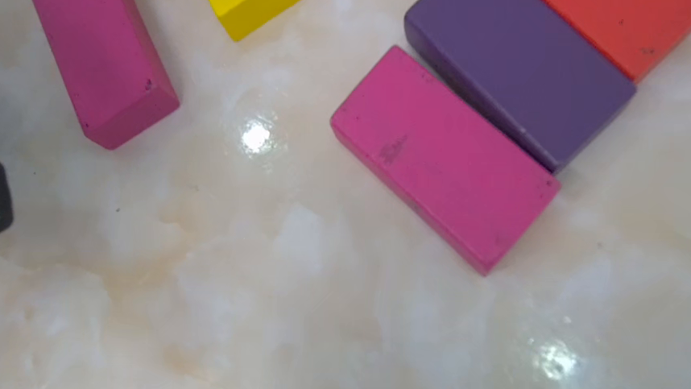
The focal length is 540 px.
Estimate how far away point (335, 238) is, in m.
0.163
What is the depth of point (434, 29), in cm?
15.3
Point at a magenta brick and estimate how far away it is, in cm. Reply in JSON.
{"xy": [93, 25], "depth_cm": 17.4}
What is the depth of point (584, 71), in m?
0.143
